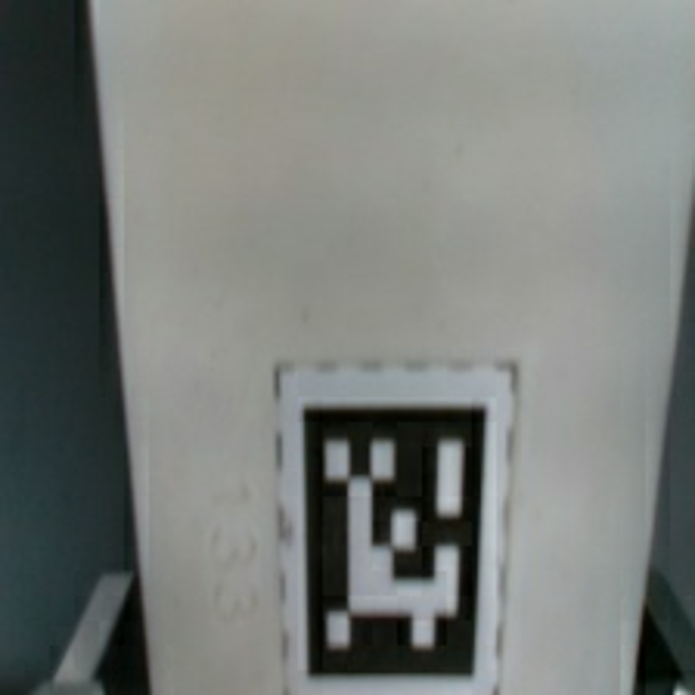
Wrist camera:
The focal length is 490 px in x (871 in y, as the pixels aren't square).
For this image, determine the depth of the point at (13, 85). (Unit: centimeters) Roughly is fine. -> 21
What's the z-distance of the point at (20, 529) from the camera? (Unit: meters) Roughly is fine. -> 0.24
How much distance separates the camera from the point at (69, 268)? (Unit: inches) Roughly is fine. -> 9
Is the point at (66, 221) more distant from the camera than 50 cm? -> No.
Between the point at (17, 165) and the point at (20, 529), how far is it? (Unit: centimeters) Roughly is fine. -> 10
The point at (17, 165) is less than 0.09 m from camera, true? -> No.
